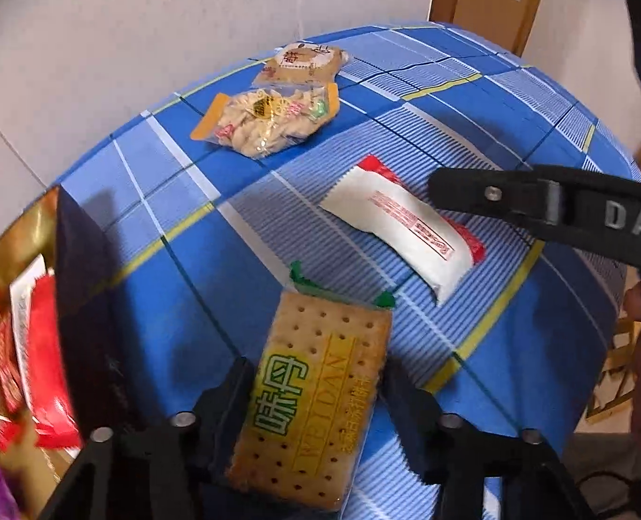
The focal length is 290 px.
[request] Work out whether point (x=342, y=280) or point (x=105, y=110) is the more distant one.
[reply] point (x=105, y=110)
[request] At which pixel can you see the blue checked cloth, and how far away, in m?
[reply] (x=177, y=298), 0.134 m
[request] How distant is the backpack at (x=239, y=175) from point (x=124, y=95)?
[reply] no backpack visible
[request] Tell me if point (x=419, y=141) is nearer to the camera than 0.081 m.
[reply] no
